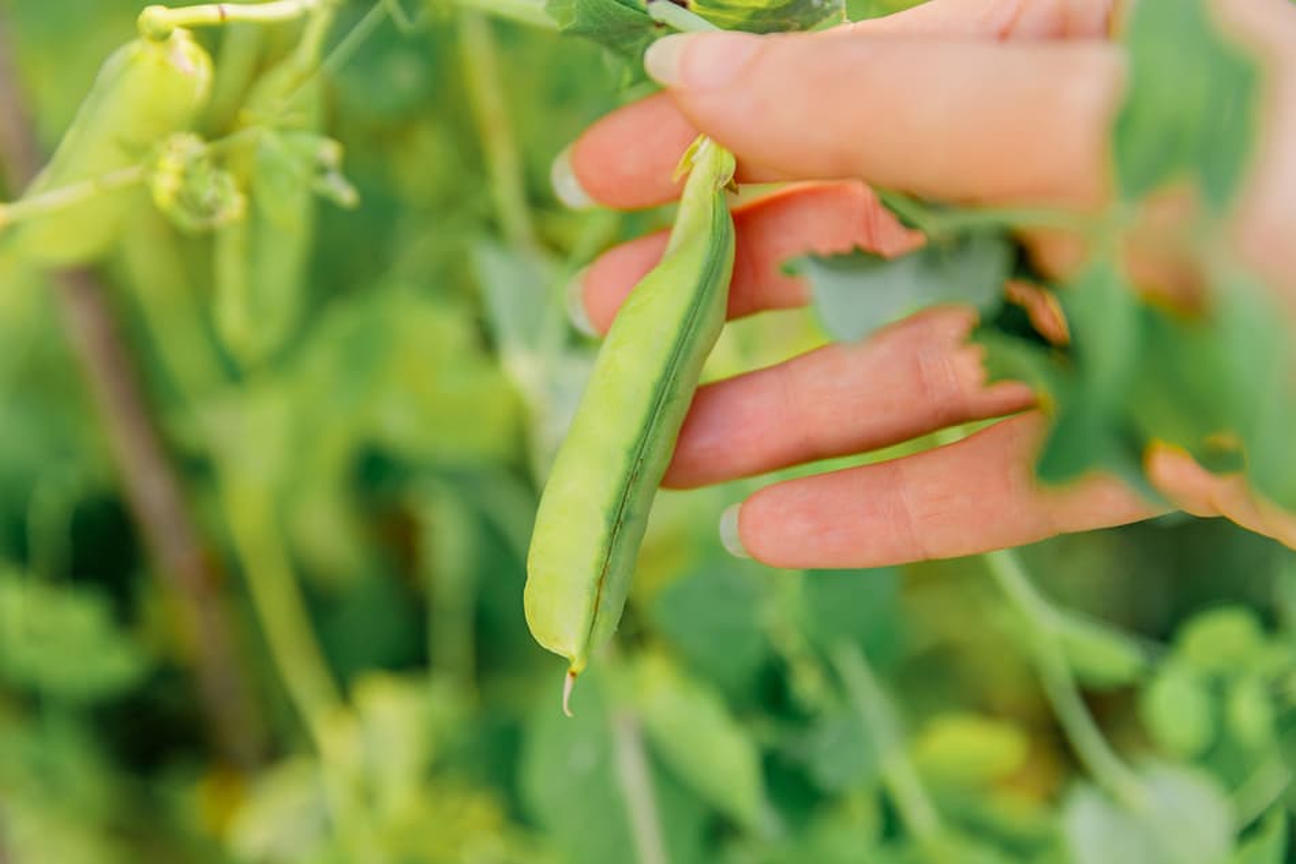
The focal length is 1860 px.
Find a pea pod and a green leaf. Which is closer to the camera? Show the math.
Pea pod: pixel (632, 425), depth: about 26.6 cm
Green leaf: pixel (906, 283), depth: about 23.4 cm
Comparison: 23.4 < 26.6
Closer to the camera: green leaf
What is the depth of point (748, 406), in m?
0.307
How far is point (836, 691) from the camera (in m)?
0.397
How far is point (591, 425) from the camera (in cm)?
26.8
